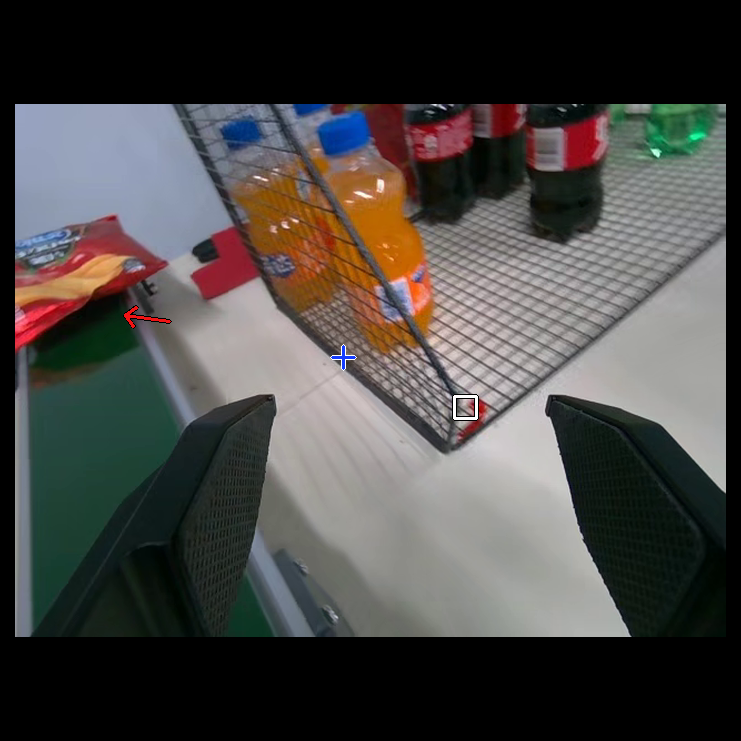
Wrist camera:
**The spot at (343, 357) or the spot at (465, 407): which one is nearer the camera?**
the spot at (465, 407)

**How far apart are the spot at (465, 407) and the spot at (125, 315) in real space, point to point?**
27.3 cm

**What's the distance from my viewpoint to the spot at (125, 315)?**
34.8 cm

